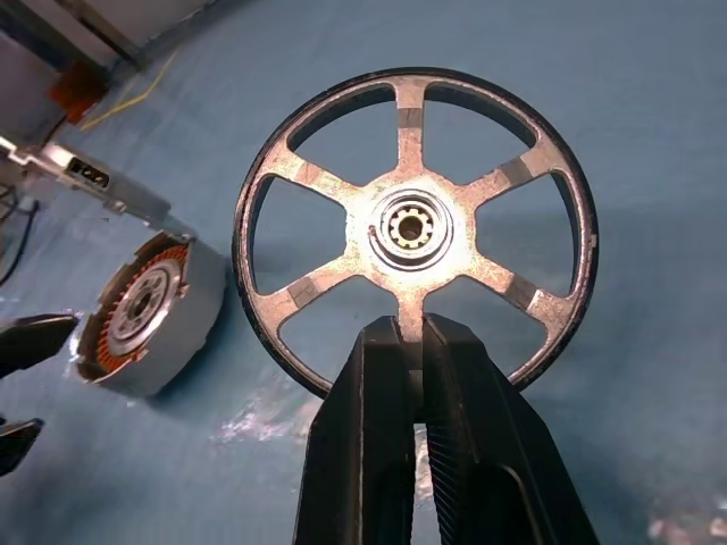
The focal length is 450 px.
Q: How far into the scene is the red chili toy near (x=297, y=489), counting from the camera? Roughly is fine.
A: I'd need a view that shows the red chili toy, and this one doesn't.
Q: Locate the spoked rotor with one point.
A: (x=417, y=227)
